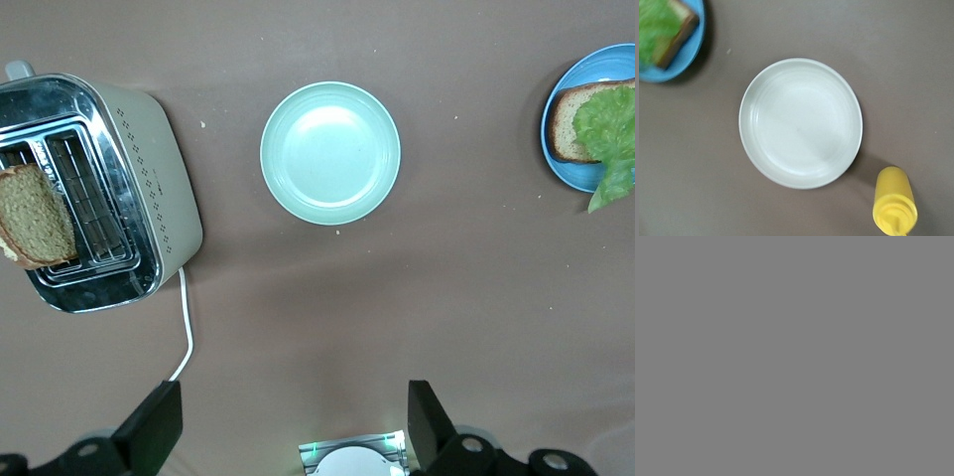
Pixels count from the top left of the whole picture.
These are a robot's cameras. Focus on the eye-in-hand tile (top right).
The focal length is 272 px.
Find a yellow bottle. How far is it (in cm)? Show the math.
Position in the image: (894, 198)
Edge pixels: (881, 230), (917, 220)
Apparent span = sqrt((917 - 881)**2 + (230 - 220)**2) = 37 px
Physical span ~ 3.9 cm
Distance = focal length * physical span / apparent span = 272 * 3.9 / 37 = 28.7 cm
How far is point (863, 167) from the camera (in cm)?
43.1
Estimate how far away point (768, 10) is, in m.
0.409
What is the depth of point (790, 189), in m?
0.468
